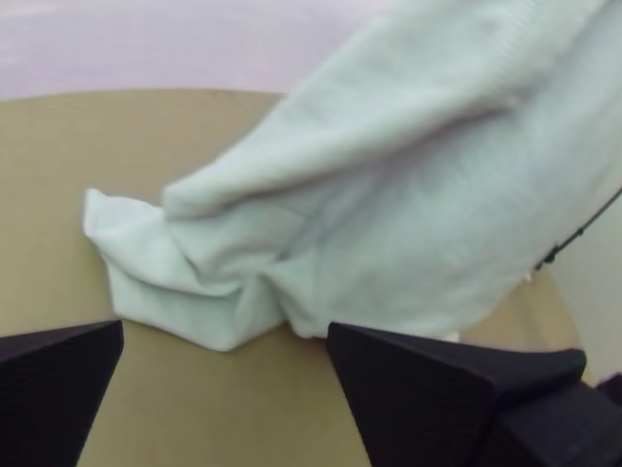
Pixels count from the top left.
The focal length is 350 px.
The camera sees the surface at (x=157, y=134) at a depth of 0.349 meters.
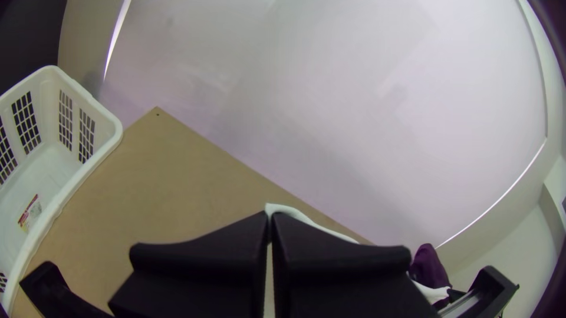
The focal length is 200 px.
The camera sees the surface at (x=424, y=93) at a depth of 0.431 meters.
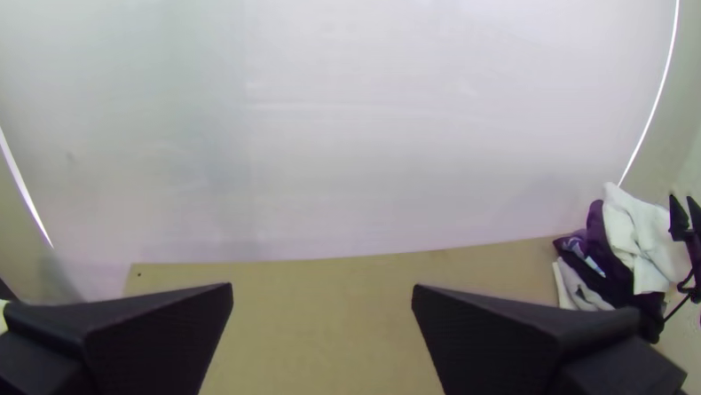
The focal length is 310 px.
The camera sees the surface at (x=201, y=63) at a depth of 0.403 meters.
